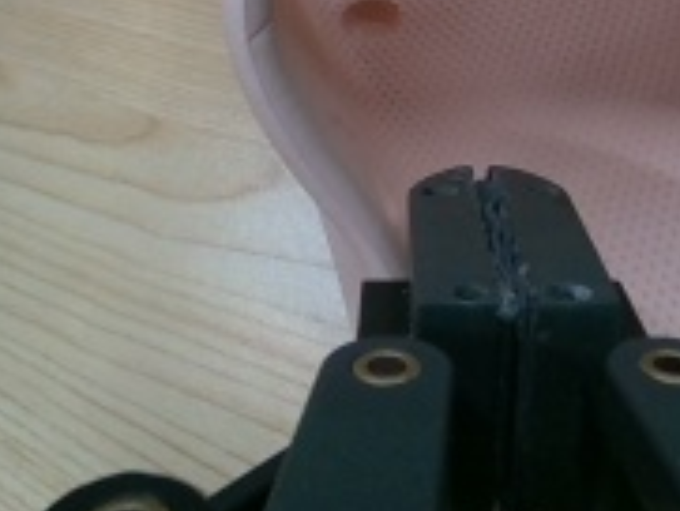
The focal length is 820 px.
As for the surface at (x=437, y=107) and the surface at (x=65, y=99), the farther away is the surface at (x=65, y=99).
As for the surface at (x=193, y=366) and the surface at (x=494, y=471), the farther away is the surface at (x=193, y=366).
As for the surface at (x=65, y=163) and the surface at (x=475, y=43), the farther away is the surface at (x=65, y=163).
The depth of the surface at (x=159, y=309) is 16 centimeters.
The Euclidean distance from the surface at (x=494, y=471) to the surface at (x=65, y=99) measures 15 centimeters.
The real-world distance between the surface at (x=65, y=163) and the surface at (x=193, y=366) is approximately 6 centimeters.
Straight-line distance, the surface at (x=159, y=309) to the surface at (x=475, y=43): 8 centimeters.
